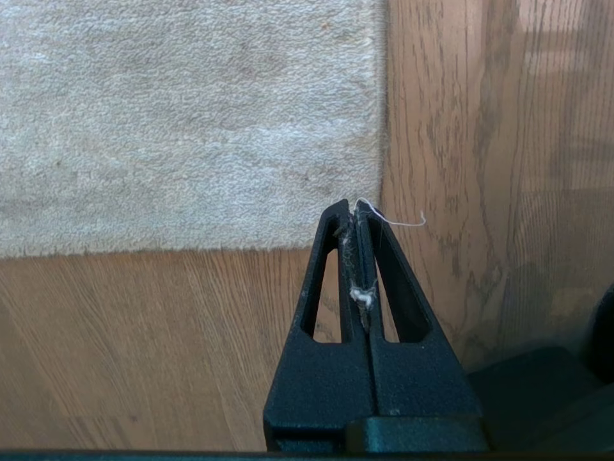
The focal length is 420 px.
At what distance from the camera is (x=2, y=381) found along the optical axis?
618 millimetres

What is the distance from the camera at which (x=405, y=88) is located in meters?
0.40

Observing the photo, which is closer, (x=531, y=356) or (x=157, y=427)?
(x=531, y=356)

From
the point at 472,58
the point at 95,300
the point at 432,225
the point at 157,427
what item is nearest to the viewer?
the point at 472,58

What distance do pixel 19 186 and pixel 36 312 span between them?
0.612 feet

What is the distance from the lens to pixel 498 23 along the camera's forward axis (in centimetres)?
37.3

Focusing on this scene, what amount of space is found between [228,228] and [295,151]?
0.368ft

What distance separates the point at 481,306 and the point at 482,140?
20.6cm

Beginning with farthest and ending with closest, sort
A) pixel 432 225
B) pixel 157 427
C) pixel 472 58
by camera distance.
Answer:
pixel 157 427
pixel 432 225
pixel 472 58

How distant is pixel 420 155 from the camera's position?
0.43 m

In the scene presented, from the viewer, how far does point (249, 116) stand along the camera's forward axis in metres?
0.41

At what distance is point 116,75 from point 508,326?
52.3 centimetres

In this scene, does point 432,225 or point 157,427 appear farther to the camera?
point 157,427

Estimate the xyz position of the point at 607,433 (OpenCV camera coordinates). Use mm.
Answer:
(219, 148, 293)

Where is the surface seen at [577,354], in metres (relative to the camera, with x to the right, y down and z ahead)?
(0.349, 0.160, 0.522)

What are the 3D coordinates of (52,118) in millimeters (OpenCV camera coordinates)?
(-259, -114, 429)

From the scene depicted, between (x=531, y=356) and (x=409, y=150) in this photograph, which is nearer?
(x=409, y=150)

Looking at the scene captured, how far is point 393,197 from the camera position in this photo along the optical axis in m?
0.45

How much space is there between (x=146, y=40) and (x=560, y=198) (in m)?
0.45

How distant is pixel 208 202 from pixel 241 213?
0.04 metres

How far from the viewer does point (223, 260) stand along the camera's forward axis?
49.8 centimetres

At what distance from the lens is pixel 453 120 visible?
413 mm

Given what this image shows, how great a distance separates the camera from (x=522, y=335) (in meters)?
0.52
